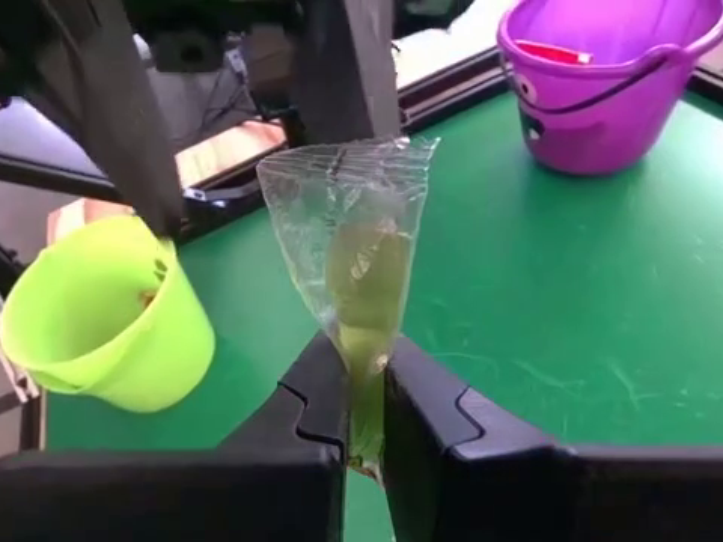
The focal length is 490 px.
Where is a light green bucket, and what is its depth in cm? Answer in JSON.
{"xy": [116, 351], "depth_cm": 33.3}
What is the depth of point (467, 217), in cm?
47.1
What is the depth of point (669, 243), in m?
0.397
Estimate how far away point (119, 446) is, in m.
0.416
